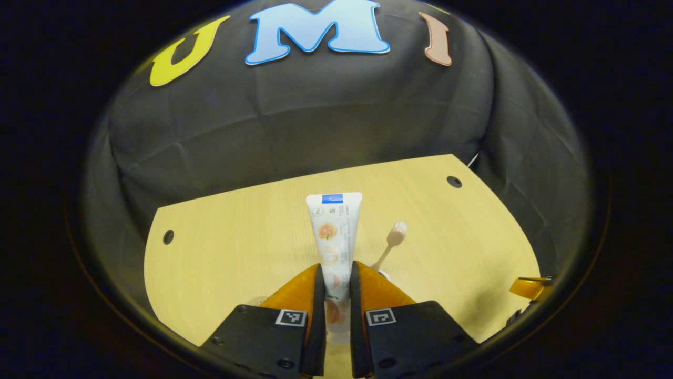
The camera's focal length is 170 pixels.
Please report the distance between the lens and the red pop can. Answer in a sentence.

The camera can't see the red pop can from here.

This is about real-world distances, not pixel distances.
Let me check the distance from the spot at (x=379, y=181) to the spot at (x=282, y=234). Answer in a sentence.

I'd say 29.3 centimetres.

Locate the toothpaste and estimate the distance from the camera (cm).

(x=334, y=231), 11.3 centimetres

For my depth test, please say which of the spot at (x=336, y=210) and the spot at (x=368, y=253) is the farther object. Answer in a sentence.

The farther one is the spot at (x=368, y=253).

